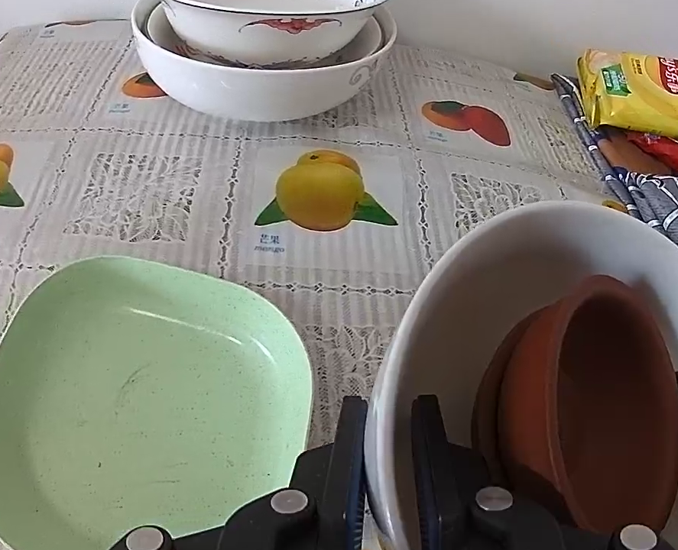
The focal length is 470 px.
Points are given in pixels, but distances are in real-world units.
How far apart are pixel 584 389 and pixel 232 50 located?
0.871ft

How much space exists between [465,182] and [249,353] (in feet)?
0.667

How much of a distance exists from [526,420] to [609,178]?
384mm

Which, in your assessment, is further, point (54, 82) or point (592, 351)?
point (54, 82)

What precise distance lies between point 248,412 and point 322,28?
222 millimetres

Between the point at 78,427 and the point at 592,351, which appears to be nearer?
the point at 592,351

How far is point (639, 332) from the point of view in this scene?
0.368ft

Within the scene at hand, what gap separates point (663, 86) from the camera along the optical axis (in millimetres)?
368

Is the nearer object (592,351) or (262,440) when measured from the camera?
(592,351)

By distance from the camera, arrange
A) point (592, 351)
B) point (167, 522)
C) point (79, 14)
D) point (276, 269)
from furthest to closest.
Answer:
1. point (79, 14)
2. point (276, 269)
3. point (167, 522)
4. point (592, 351)

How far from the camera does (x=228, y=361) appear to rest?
215mm

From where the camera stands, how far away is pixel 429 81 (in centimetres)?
40.9

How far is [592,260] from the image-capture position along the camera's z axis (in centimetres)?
11.8

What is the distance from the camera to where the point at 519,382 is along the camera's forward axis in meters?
0.089

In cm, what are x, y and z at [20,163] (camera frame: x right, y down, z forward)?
(-22.5, -7.8, 26.8)

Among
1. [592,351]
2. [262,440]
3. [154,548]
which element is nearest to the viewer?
[154,548]

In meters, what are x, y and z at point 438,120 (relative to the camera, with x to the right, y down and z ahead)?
(0.080, -0.129, 0.371)

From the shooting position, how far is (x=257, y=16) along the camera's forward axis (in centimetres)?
23.9

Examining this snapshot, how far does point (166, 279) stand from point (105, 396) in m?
0.062

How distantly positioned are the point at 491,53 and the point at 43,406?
514 mm

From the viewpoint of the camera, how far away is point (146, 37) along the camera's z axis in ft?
0.873

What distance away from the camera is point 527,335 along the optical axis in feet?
0.309

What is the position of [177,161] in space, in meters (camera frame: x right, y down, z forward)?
(-0.108, -0.075, 0.293)
